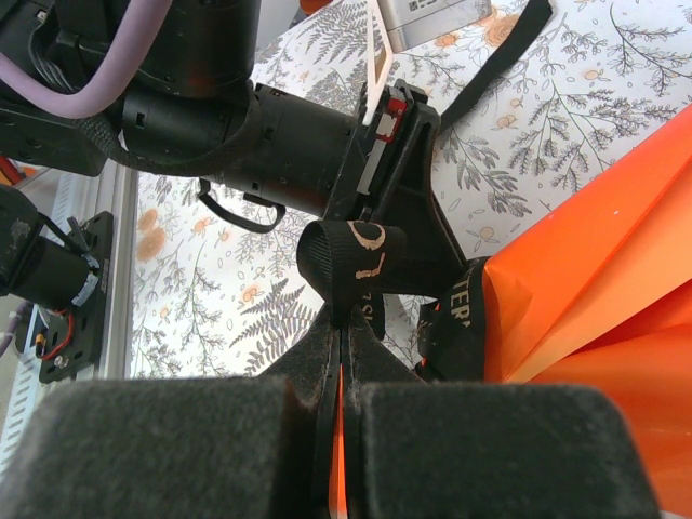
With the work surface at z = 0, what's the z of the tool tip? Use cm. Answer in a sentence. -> The tips are 13.4 centimetres up.
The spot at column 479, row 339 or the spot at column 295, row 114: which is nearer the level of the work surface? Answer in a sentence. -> The spot at column 479, row 339 is lower.
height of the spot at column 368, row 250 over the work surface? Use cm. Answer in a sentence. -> It's 14.8 centimetres up.
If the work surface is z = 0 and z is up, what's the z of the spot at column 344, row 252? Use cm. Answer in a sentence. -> Its height is 15.7 centimetres.
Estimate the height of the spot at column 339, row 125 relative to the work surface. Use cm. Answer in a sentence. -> It's 12.9 centimetres up.
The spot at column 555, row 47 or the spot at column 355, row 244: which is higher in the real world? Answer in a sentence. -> It's the spot at column 355, row 244.
